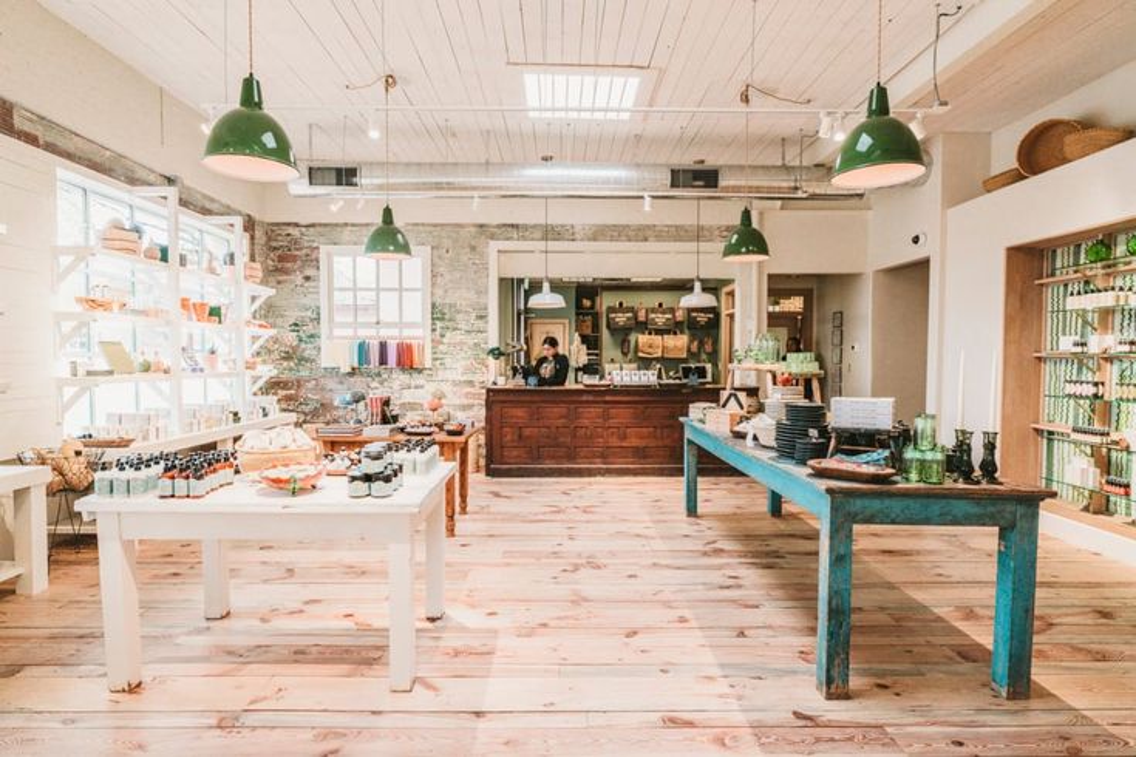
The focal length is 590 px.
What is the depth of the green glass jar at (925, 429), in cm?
277.0
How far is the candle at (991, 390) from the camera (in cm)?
242.8
